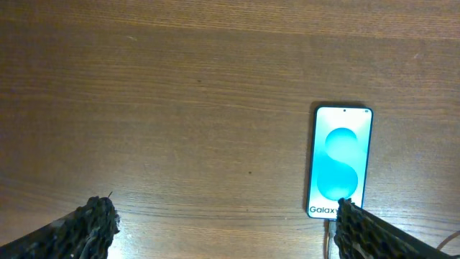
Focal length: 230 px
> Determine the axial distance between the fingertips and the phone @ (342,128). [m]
The phone @ (342,128) is 0.212 metres ahead.
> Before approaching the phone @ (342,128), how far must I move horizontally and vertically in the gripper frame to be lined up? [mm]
It's 151 millimetres right and 64 millimetres down.
